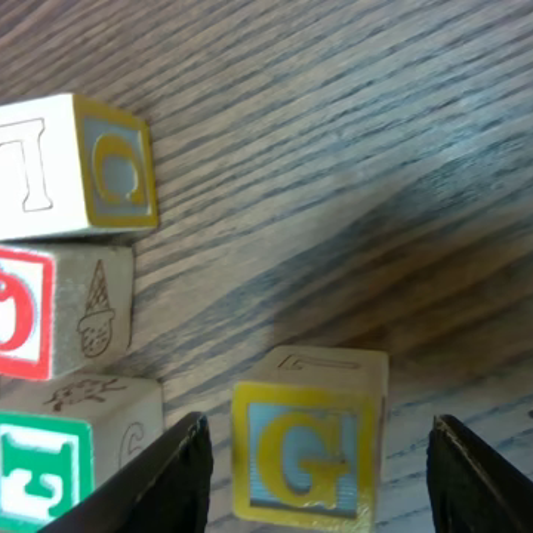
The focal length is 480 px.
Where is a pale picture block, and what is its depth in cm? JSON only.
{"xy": [57, 148], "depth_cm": 10.3}
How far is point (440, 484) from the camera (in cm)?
8.7
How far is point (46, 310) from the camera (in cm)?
10.7
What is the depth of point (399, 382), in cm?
12.0
